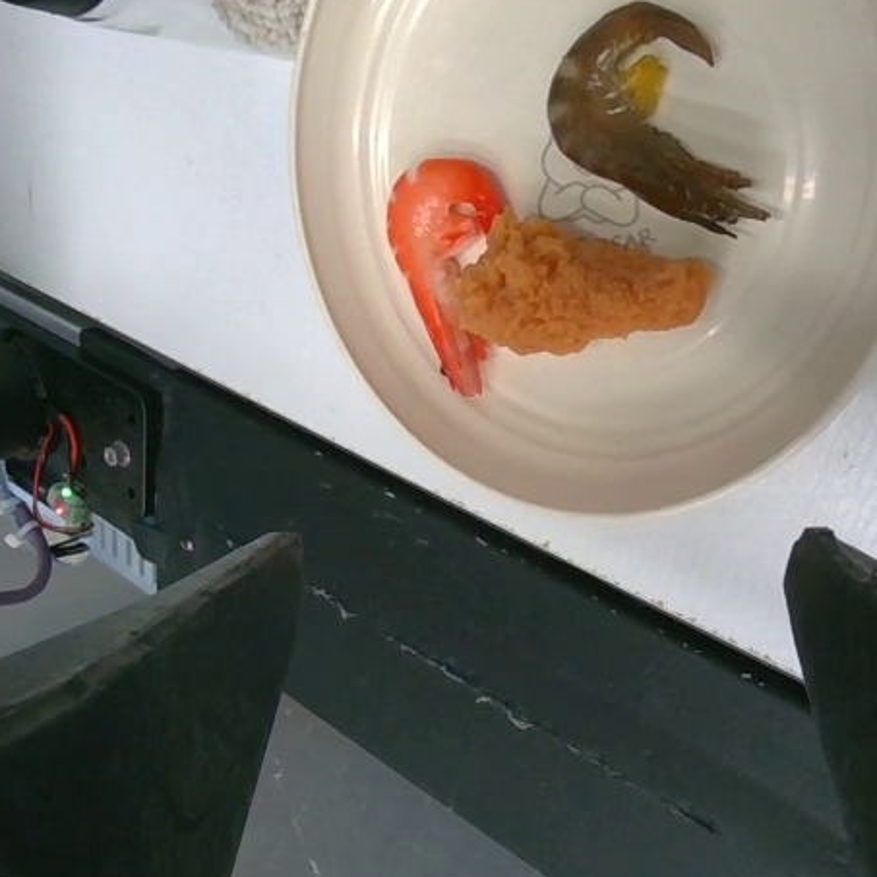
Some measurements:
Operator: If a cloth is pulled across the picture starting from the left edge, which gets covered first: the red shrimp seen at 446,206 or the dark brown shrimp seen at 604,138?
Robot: The red shrimp
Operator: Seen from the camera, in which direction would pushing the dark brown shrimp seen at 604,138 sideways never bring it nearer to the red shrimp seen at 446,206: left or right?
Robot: Right
